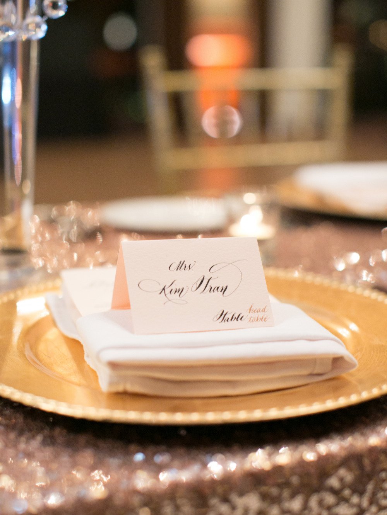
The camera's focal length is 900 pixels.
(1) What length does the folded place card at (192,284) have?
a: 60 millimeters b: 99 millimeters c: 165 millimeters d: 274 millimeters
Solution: b
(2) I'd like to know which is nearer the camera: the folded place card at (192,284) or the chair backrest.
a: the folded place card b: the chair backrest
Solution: a
